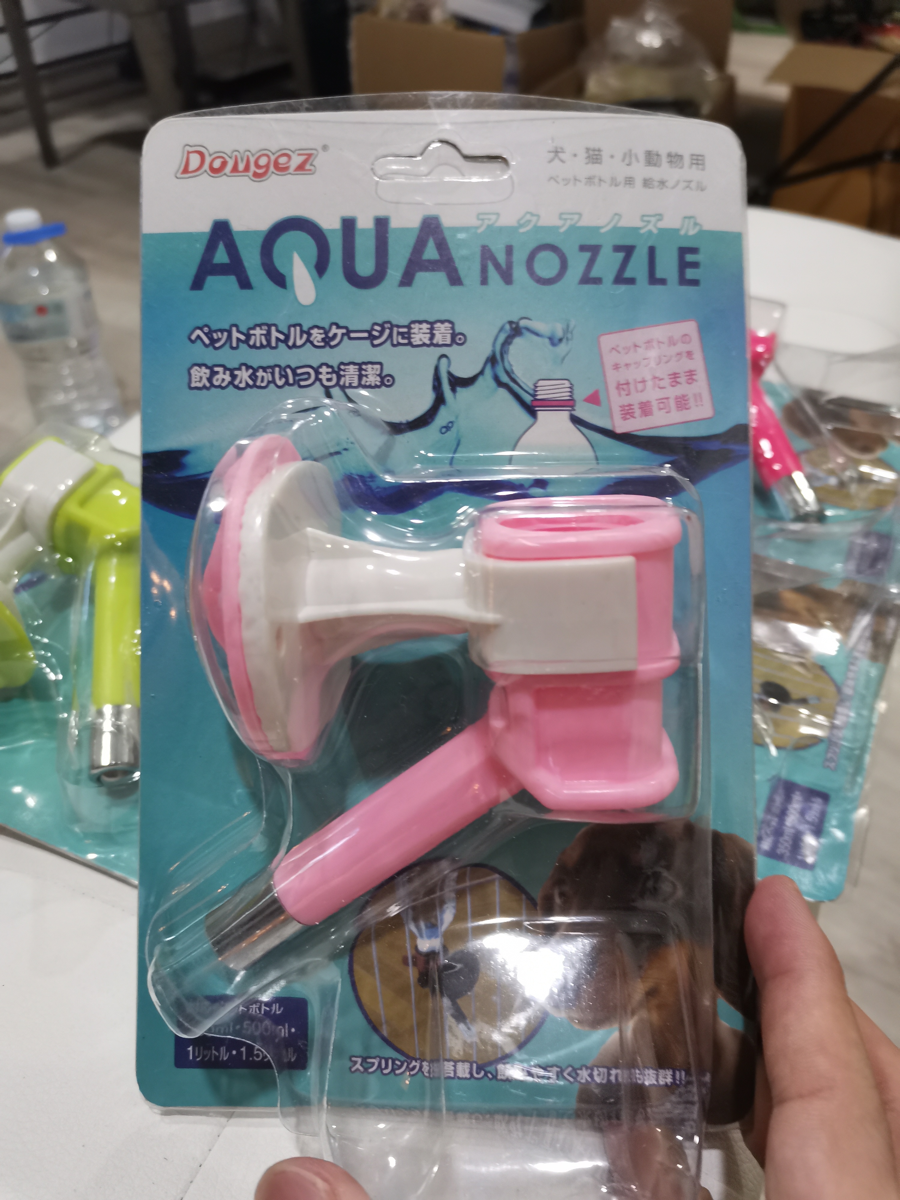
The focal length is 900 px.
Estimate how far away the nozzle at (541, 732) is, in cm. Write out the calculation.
Edges: (258, 438), (255, 960)
Real size ~ 10.2 cm
Apparent size = sqrt((258 - 255)**2 + (960 - 438)**2) = 522 px
Depth = focal length * real size / apparent size = 900 * 10.2 / 522 = 17.6 cm
